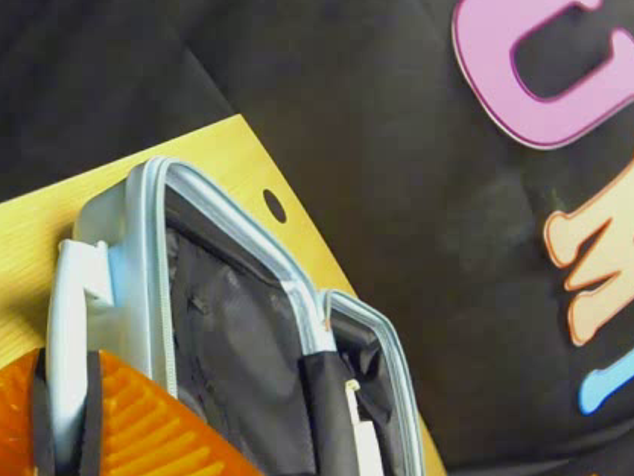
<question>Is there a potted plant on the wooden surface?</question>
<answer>No, there is no potted plant on it.</answer>
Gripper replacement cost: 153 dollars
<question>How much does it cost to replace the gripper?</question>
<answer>153 dollars</answer>
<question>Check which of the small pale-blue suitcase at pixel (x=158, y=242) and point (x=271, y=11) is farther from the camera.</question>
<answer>Point (x=271, y=11), by depth.</answer>
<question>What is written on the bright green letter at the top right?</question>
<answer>The letter at the top right is pinkish-purple, not bright green, and nothing is written on it.</answer>
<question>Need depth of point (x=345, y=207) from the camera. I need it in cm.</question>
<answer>It's about 78.8 cm away.</answer>
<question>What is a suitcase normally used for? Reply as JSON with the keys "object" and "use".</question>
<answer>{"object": "suitcase", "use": "carrying clothes and belongings when travelling"}</answer>
